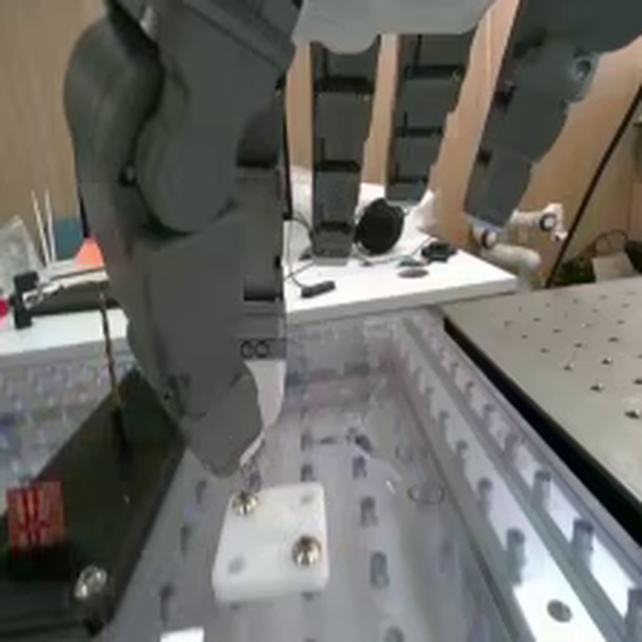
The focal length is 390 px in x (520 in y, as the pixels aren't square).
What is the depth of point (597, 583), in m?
0.165
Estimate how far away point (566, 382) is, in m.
0.315
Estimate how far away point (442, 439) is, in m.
0.272
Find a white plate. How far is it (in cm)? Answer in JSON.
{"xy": [259, 571], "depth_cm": 19.0}
